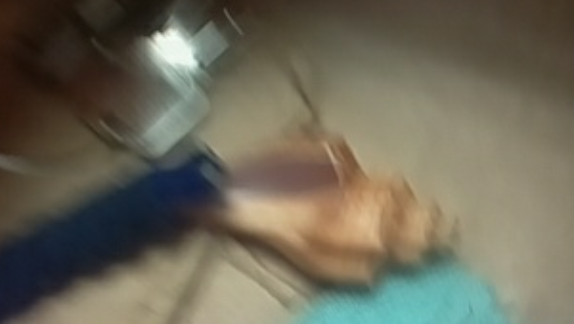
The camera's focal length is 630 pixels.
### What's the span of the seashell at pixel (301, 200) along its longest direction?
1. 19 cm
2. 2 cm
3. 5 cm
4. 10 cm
3

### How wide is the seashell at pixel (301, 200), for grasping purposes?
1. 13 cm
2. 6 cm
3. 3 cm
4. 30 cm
3

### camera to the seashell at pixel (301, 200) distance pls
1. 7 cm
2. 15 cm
2

